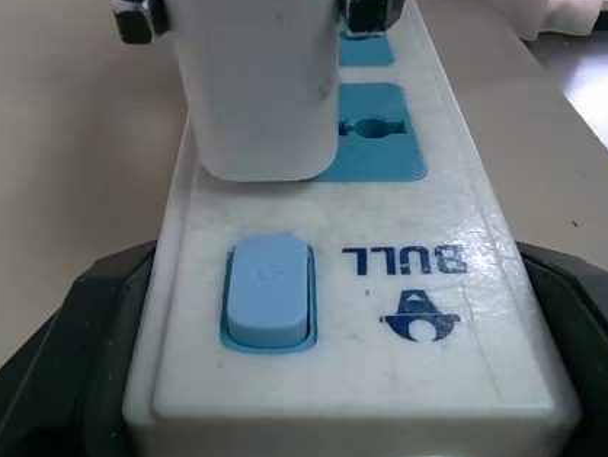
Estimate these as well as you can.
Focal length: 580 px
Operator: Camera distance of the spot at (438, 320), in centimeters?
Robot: 7.5 centimeters
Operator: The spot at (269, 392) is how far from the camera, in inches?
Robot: 2.7 inches
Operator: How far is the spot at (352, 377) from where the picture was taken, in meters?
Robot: 0.069 meters
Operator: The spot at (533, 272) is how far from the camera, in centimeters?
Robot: 8.7 centimeters
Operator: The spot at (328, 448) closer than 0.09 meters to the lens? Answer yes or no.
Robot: yes
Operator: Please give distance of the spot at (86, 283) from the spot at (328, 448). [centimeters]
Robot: 4.0 centimeters
